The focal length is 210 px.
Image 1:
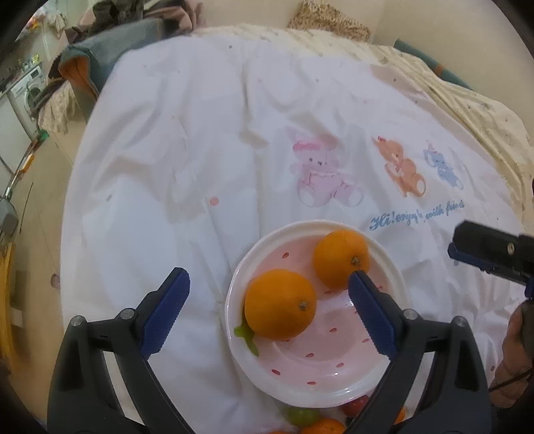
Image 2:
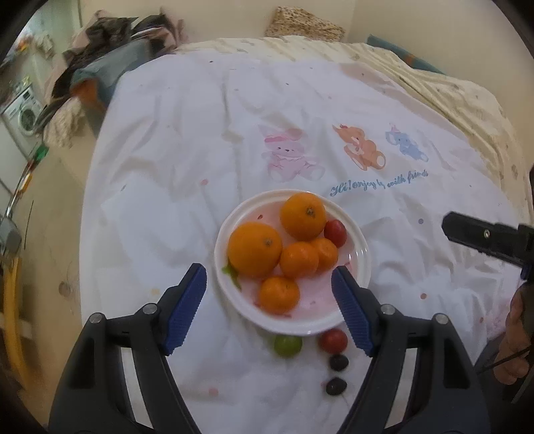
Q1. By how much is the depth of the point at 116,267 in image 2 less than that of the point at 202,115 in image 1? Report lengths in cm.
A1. 9.2 cm

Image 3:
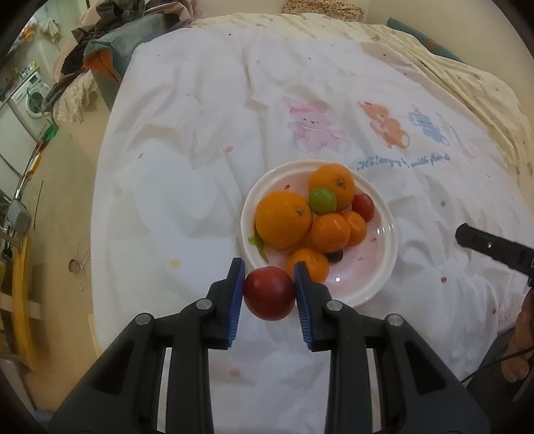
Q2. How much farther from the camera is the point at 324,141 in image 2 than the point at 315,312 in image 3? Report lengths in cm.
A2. 30.2 cm

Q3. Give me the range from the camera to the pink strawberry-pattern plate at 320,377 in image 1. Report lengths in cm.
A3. ~15.0 cm

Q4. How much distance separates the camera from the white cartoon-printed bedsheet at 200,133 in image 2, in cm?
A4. ~35.5 cm

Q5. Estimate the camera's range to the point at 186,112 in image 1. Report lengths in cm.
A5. ~29.3 cm

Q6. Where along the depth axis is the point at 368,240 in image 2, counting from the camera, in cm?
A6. ~27.5 cm

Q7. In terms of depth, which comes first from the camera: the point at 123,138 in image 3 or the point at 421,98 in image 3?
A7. the point at 123,138 in image 3

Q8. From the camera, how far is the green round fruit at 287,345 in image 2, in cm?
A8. ~18.3 cm

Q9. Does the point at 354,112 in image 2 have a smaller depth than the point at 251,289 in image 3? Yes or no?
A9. no

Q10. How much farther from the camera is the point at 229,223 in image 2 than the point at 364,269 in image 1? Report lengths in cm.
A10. 8.1 cm

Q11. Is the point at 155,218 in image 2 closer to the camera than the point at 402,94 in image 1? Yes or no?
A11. yes

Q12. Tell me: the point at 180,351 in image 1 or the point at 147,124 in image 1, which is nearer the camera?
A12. the point at 180,351 in image 1

